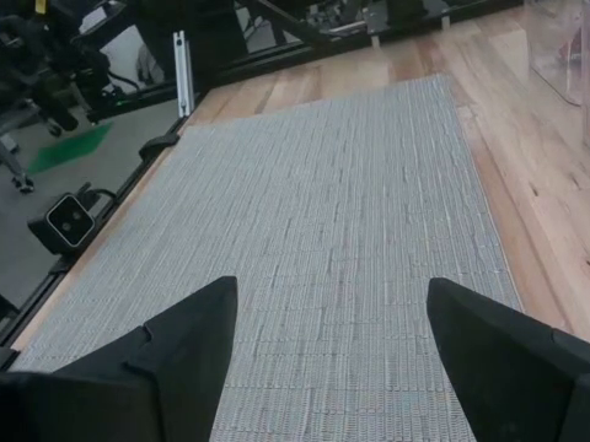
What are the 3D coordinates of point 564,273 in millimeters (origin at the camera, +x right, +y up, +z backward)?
(153, -30, -224)

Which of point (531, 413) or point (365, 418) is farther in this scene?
point (365, 418)

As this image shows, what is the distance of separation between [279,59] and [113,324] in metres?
0.540

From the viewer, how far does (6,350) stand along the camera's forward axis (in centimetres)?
31.1

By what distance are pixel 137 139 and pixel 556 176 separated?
0.578m

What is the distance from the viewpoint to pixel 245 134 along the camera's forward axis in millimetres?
520

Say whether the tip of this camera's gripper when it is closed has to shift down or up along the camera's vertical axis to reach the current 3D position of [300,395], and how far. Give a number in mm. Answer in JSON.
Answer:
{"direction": "down", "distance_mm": 75}

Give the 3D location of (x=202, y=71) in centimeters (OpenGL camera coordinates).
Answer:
(-16.6, 26.7, -71.5)

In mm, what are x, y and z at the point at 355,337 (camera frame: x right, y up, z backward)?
(35, -68, -232)

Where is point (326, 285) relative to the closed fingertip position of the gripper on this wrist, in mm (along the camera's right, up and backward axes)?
(11, -25, -162)

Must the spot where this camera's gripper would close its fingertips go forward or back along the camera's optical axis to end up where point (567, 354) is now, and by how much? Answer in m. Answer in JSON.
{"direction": "back", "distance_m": 0.045}

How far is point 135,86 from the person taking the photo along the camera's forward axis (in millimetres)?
818

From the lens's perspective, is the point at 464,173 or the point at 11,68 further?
the point at 11,68

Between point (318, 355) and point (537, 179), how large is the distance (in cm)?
20.4

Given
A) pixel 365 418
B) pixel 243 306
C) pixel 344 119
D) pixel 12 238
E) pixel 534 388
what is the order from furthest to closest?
pixel 12 238, pixel 344 119, pixel 243 306, pixel 365 418, pixel 534 388

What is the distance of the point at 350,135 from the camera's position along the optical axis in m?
0.429

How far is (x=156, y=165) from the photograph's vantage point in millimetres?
529

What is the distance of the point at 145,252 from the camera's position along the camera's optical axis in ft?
1.221

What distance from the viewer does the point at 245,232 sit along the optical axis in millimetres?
349

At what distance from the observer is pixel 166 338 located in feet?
0.225

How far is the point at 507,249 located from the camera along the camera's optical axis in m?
0.249

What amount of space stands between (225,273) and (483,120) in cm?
27.4

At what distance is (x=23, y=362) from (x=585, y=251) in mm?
394

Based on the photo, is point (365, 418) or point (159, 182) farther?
point (159, 182)

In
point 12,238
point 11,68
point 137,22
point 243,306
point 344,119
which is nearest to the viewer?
point 243,306

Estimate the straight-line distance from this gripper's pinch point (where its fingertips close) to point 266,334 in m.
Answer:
0.157

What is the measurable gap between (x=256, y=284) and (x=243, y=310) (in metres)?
0.024
